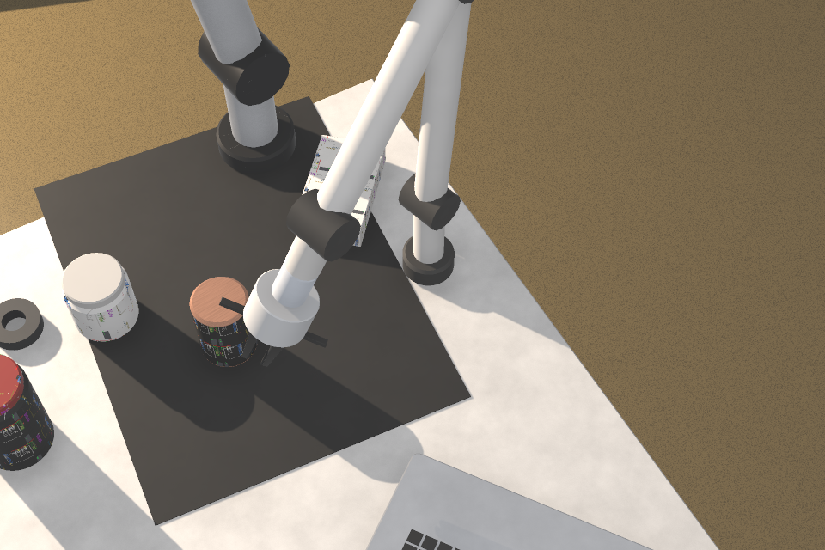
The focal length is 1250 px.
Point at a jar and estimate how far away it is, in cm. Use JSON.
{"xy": [100, 296], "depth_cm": 157.4}
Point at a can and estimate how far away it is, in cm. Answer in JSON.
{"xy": [219, 321], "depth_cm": 153.7}
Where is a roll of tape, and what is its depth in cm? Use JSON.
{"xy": [27, 330], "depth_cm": 163.8}
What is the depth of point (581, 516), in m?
1.52
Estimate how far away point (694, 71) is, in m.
2.88
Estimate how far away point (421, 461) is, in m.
1.54
